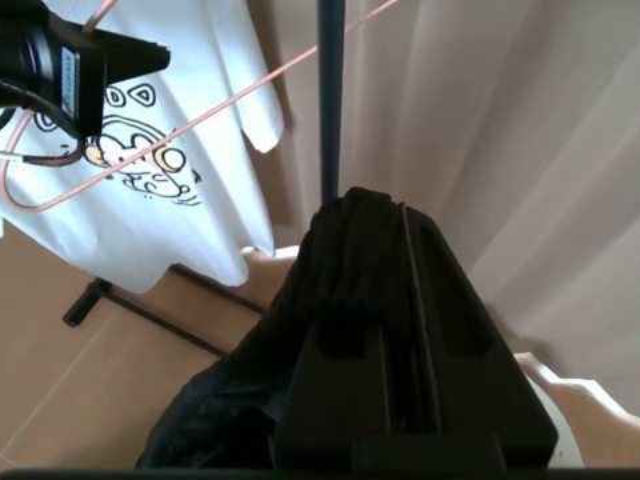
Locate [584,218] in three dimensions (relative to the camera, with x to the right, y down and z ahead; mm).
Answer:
(424, -35, 661)

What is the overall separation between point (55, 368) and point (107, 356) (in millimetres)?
137

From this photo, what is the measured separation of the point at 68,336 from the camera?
4.295 feet

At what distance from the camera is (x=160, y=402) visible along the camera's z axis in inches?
47.75

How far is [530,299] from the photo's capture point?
93.4cm

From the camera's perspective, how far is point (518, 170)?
0.66 m

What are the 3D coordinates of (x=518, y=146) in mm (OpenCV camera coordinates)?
(294, -140, 622)

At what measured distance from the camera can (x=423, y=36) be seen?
531 millimetres

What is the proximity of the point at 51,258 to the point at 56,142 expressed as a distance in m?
0.93

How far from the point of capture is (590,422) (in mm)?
1171

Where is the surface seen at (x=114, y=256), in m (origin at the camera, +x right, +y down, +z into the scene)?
(-0.405, 0.033, 0.891)

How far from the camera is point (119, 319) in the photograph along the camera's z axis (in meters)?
1.33

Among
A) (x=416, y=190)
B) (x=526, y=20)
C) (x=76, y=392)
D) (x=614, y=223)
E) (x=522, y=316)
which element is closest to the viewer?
(x=526, y=20)

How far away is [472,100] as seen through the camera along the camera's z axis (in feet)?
1.97

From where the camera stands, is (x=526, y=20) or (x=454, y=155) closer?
(x=526, y=20)

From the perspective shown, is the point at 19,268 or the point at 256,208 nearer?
the point at 256,208

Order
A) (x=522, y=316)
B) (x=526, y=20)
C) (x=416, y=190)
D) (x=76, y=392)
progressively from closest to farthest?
(x=526, y=20)
(x=416, y=190)
(x=522, y=316)
(x=76, y=392)

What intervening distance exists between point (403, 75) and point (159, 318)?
1.04 meters

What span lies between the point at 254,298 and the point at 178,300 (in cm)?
23.0

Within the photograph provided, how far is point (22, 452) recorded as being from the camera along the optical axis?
3.807ft

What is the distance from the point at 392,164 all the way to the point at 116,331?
0.99m

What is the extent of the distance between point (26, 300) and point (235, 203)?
90.6cm
